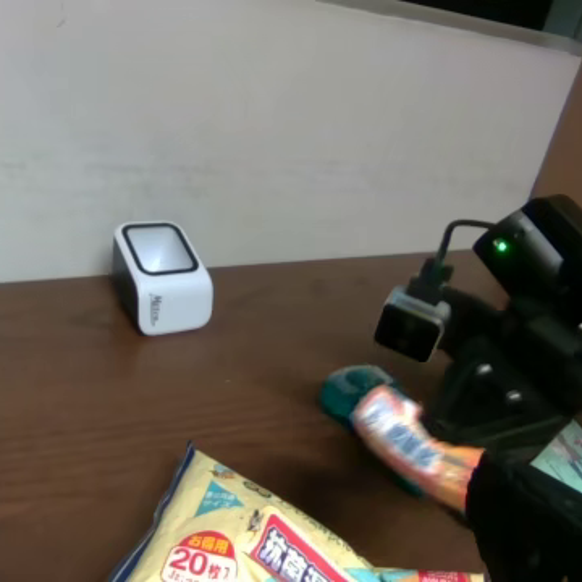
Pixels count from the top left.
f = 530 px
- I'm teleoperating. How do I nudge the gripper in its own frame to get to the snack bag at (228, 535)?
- right by 0.8 cm / down by 17.9 cm / forward by 13.2 cm
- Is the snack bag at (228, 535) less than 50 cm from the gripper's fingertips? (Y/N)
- Y
